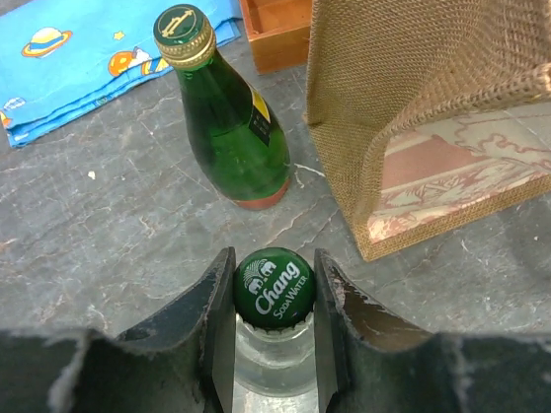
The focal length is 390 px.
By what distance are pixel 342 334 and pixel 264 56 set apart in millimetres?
340

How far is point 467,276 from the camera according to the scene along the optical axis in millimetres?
295

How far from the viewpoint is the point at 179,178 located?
36.3 centimetres

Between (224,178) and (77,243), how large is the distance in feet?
0.577

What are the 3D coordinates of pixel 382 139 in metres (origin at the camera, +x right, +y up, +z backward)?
(0.045, 0.028, -0.162)

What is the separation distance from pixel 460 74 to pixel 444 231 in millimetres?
198

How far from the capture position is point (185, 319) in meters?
0.083

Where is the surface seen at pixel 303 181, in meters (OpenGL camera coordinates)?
(0.025, 0.022, -0.343)

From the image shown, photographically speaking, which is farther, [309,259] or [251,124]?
[309,259]

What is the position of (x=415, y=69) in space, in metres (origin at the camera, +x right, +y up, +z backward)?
(0.076, 0.074, -0.206)

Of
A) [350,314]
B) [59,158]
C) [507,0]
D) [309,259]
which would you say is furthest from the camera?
[59,158]

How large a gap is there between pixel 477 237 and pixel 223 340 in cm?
29.2

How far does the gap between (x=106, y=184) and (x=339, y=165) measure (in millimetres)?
222

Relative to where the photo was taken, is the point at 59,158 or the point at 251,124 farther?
the point at 59,158

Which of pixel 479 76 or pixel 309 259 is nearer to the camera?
pixel 479 76

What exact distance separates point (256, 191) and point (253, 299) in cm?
20.1

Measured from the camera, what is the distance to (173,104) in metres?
0.393

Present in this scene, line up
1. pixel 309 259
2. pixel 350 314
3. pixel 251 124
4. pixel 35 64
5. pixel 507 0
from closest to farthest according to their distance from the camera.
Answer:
pixel 350 314, pixel 507 0, pixel 251 124, pixel 309 259, pixel 35 64

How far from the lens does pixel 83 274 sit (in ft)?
1.131

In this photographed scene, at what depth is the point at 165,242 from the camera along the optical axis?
34.3cm

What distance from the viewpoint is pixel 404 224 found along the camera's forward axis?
0.307 meters

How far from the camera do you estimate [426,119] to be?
12.8cm

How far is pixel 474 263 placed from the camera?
0.978ft
